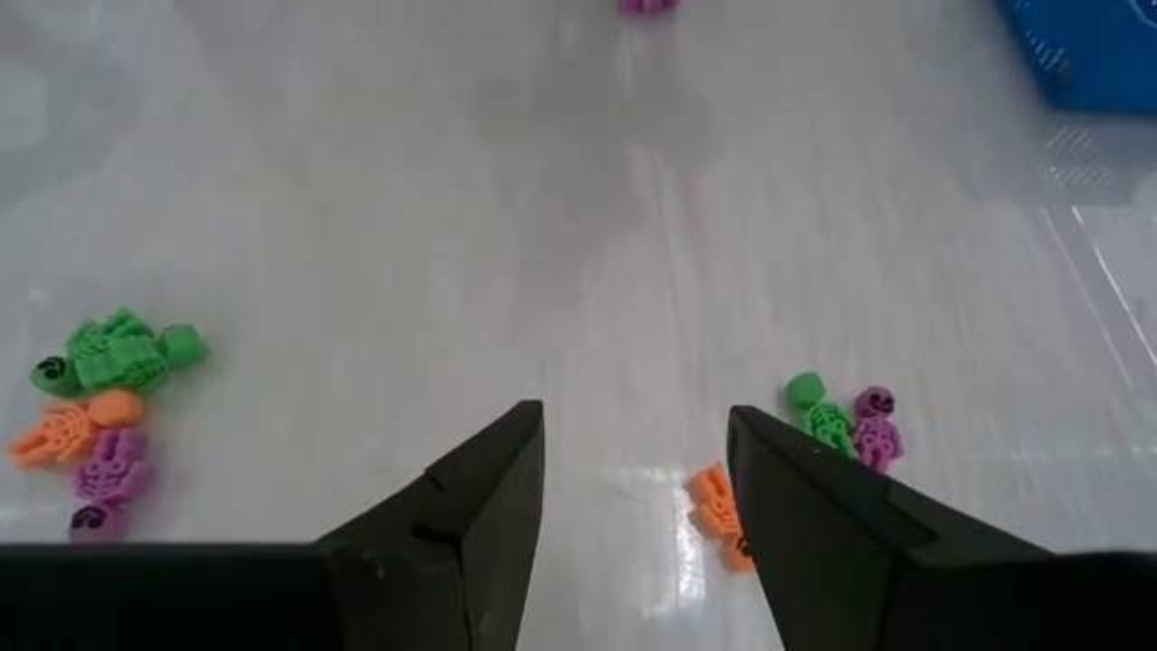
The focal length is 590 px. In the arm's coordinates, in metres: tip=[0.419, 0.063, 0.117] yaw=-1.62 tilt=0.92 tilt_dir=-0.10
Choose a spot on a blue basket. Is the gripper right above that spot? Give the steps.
Blue basket: at (1087, 38)
Going straight down, the gripper lands at: (590, 554)
Error right in the picture ~ 0.249 m
Error up in the picture ~ 0.237 m
Picture right, in the arm's axes = (cos(yaw), sin(yaw)) = (cos(-1.62), sin(-1.62)) = (-0.049, -0.999)
Picture up, in the arm's axes = (-sin(yaw), cos(yaw)) = (0.999, -0.049)
Move = error right * picture right + error up * picture up = 0.249 * (-0.049, -0.999) + 0.237 * (0.999, -0.049) = (0.225, -0.260) m
Target = tip + move = (0.419, 0.063) + (0.225, -0.260) = (0.644, -0.197) m
Length of the move = sqrt(0.225**2 + (-0.260)**2) = 0.344 m
Lined up (within 0.02 m)? 0.344 >= 0.02, so no
